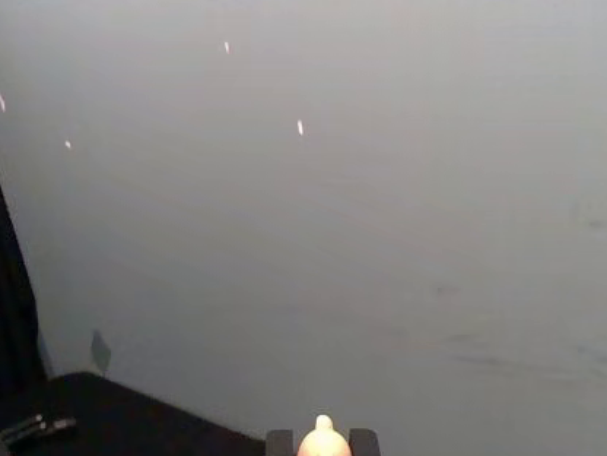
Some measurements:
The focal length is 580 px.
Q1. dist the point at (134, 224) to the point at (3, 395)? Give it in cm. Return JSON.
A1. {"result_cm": 49.9}

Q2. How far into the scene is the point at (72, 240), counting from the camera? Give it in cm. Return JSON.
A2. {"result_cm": 87.2}

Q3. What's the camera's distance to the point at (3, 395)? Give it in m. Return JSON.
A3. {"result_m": 0.991}

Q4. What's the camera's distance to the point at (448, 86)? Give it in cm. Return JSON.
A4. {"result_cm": 42.9}

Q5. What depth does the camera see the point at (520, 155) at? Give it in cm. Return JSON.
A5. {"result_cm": 40.6}

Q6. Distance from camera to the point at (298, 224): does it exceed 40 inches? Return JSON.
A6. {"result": false}

